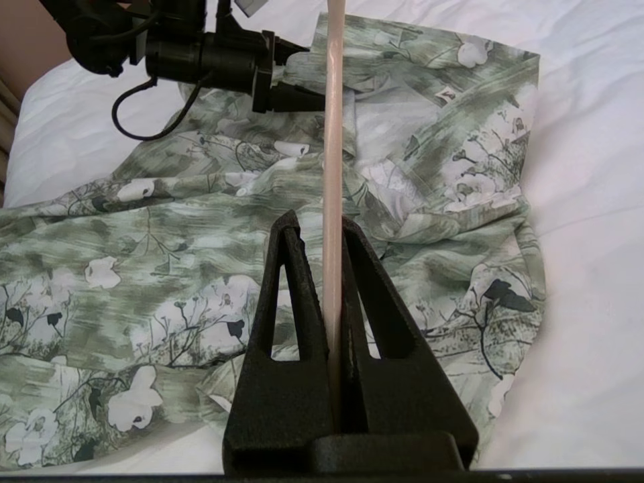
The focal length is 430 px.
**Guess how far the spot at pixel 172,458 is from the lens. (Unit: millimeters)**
About 291 mm.

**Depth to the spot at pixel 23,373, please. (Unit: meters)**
Maybe 0.354 m.

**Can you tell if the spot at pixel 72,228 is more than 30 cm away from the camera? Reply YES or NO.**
YES

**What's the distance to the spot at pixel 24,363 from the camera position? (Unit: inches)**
About 14.1 in.

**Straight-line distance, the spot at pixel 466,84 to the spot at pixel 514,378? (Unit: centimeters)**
Around 28.5 cm.

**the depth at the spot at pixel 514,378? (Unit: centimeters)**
Estimated at 26.6 cm.

